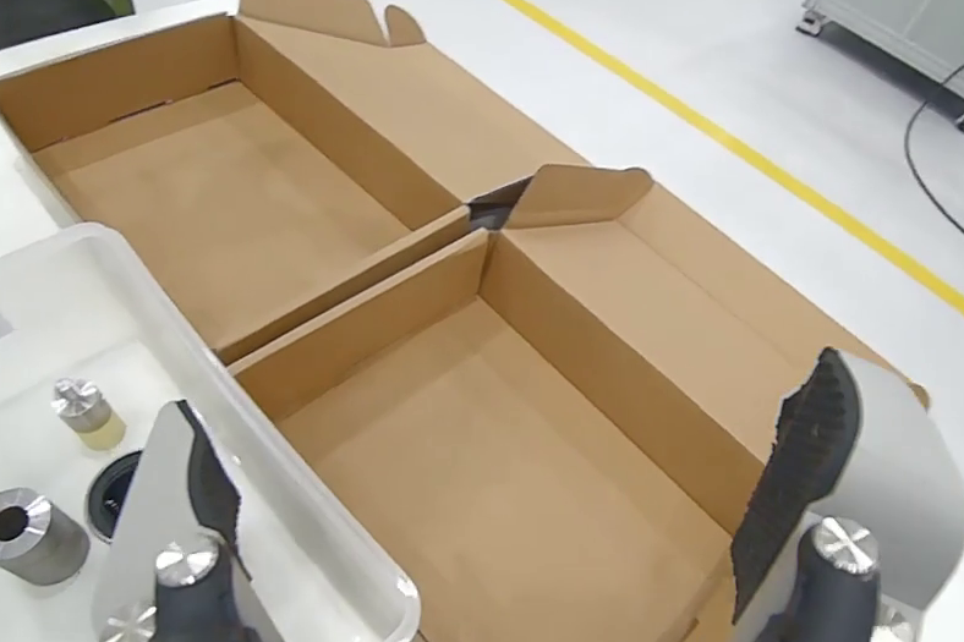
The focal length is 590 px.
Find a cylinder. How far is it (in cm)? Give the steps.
Pixel: (27, 536)
Edges: (10, 573), (49, 500)
Size in pixels = √((49 − 10)² + (573 − 500)²) = 83 px
Actual size ≈ 4.2 cm
Distance from the camera = focal length × actual size ÷ size in pixels = 590 × 4.2 ÷ 83 = 29.9 cm
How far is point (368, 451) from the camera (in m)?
0.395
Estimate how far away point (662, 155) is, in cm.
178.6
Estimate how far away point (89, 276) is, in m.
0.354
